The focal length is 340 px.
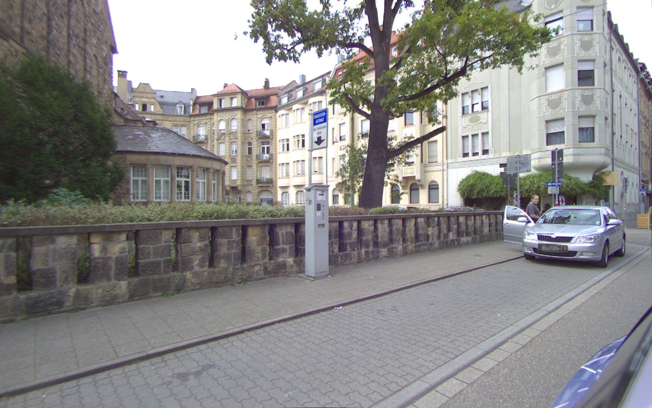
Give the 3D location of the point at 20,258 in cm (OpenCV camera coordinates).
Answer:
(-388, 73, 434)

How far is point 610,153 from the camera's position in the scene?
22.6 m

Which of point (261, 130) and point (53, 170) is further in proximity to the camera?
point (261, 130)

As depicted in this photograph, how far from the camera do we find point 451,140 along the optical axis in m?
30.0

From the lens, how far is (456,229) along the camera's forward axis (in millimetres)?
10927

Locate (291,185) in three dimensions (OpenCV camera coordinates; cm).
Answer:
(-437, -200, 4886)

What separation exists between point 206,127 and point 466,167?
139 ft

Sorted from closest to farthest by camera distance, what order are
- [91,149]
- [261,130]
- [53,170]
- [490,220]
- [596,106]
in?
[53,170] → [91,149] → [490,220] → [596,106] → [261,130]

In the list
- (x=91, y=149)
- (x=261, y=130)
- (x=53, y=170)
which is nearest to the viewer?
(x=53, y=170)

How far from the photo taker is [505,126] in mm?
26419

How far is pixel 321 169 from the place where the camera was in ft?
143

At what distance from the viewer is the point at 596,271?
733 cm

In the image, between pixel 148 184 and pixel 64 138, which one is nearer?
pixel 64 138

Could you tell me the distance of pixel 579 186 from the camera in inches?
874

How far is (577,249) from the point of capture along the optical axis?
25.9ft

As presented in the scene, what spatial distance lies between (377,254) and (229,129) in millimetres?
48925

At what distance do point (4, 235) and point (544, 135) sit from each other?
28187 mm

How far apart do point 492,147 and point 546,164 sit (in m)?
4.36

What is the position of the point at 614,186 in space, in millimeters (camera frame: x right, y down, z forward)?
(23429, -1079, 26959)

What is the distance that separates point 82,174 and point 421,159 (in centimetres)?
2721

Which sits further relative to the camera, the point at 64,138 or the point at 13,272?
the point at 64,138

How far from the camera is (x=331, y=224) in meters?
7.47

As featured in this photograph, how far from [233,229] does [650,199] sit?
171 ft
